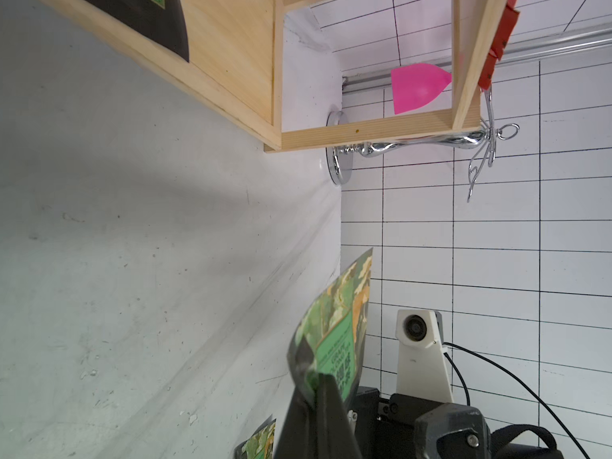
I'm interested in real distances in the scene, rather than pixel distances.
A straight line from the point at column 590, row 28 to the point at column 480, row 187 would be 33.7 centimeters long.
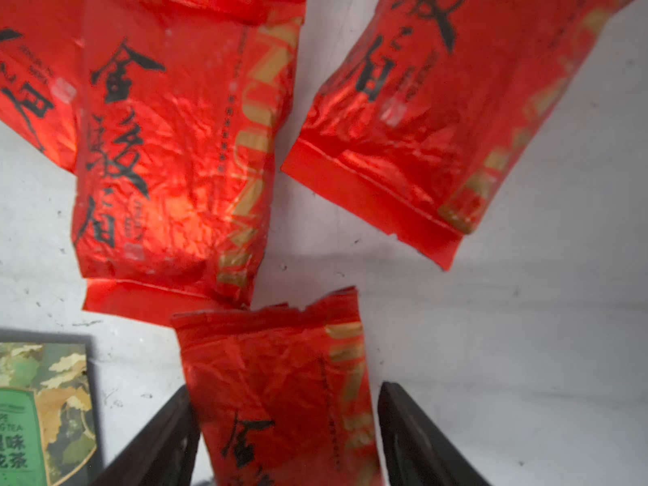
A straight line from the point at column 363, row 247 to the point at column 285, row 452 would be 6.2 centimeters long.
